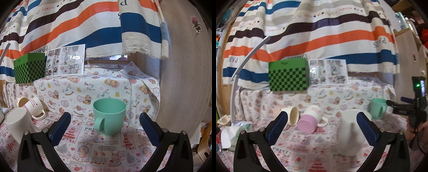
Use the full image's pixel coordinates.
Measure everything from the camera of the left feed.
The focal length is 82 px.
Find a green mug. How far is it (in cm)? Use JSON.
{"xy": [110, 117], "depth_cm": 17.6}
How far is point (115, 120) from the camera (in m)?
0.182
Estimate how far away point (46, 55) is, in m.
0.345
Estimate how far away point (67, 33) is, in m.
0.315
